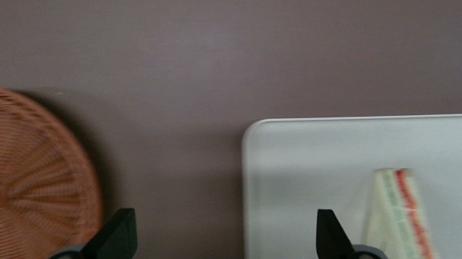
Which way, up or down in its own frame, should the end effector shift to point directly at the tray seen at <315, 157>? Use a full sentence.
In the gripper's own frame, the vertical direction toward the tray seen at <315, 157> is down.
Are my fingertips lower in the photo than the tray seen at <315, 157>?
Yes.
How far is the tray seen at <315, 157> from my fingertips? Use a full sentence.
The separation between the fingertips and the tray seen at <315, 157> measures 11.1 inches.
